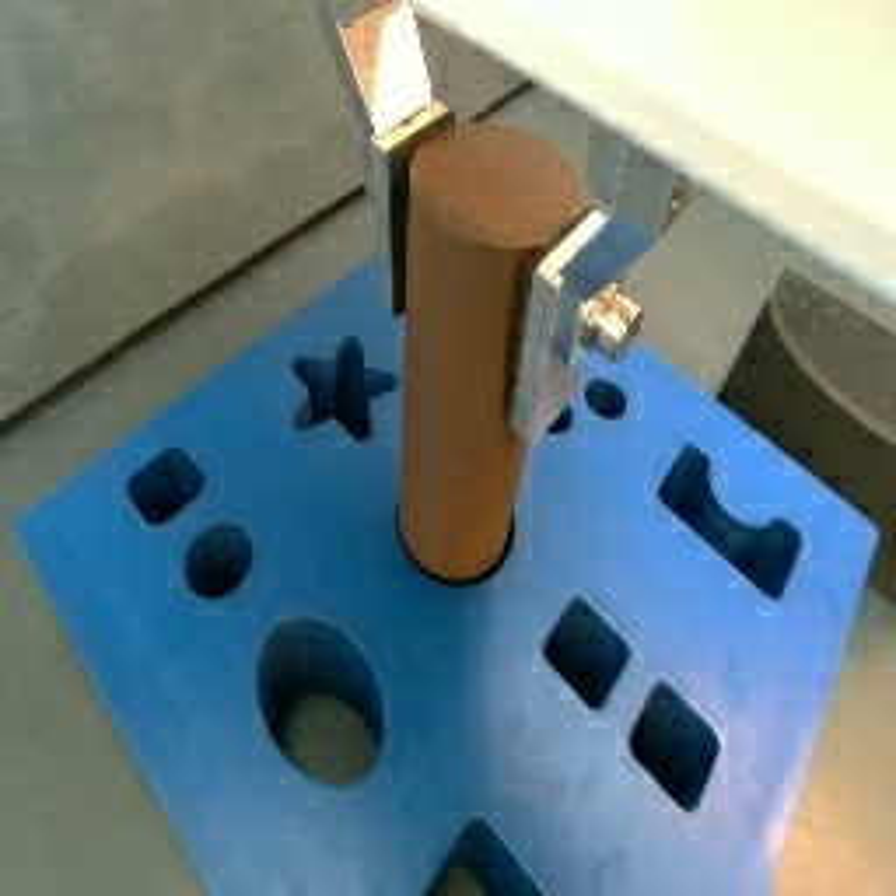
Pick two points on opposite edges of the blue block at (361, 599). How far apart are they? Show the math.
Physical span ≈ 26.3 cm
Edges: (41, 505), (817, 734)
Span in pixels = √((817 - 41)² + (734 - 505)²) = 809 px
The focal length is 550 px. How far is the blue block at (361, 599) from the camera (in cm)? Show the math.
Depth = focal length · physical span / span in pixels = 550 · 26.3 / 809 = 17.9 cm
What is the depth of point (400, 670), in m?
0.171
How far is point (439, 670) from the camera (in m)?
0.172
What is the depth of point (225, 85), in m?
0.321
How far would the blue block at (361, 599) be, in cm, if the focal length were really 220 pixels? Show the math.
Depth = focal length · physical span / span in pixels = 220 · 26.3 / 809 = 7.2 cm
